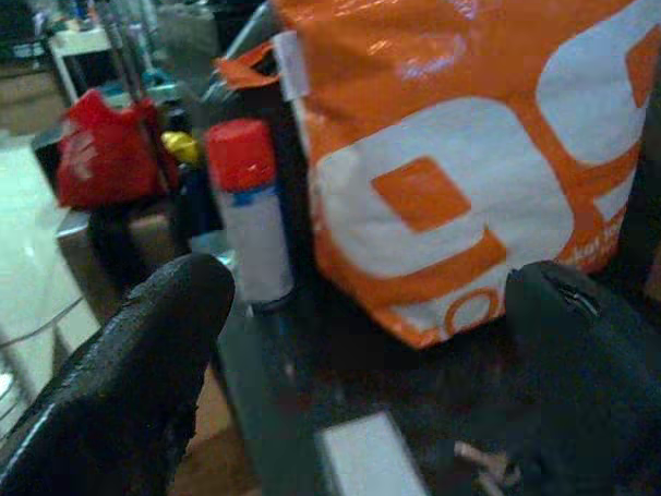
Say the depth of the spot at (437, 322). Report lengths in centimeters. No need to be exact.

43cm

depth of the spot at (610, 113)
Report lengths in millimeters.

374mm

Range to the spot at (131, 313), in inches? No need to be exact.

3in

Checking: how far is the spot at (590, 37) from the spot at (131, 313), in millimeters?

393mm

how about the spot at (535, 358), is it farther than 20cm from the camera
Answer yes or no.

no

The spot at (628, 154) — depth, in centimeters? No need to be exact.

39cm

